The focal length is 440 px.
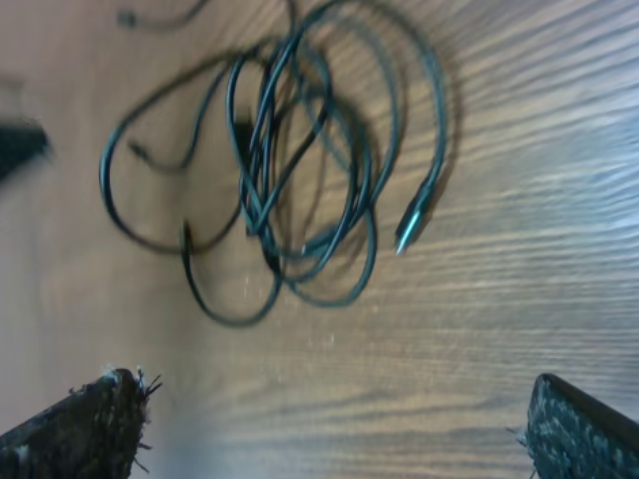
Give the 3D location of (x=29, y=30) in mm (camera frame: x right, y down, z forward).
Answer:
(-466, -336, 724)

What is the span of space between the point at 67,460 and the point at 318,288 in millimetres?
221

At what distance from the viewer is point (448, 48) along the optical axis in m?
0.21

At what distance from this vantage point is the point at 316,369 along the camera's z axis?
293 millimetres

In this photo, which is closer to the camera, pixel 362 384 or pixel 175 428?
pixel 362 384

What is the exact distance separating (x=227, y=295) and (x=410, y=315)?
0.18 meters

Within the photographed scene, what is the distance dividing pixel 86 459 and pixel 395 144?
0.20 meters

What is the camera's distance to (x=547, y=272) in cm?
18.3

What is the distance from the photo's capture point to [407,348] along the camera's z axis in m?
0.24

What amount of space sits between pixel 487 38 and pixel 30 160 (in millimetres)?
246

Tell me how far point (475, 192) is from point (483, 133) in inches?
1.07

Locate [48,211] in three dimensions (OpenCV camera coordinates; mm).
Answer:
(-470, -50, 785)

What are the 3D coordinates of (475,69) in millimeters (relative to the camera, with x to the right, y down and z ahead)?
(73, -79, 201)

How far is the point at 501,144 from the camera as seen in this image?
19.4 cm

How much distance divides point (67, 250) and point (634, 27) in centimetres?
75.7

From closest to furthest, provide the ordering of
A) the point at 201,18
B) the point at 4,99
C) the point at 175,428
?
the point at 201,18 < the point at 175,428 < the point at 4,99

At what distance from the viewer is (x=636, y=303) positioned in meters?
0.16

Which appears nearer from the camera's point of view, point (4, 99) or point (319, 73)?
point (319, 73)

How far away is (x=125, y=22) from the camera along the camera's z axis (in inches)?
19.56

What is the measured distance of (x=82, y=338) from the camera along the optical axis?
2.210ft

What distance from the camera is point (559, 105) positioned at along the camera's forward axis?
0.17 meters

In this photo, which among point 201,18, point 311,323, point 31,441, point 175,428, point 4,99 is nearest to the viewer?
point 31,441
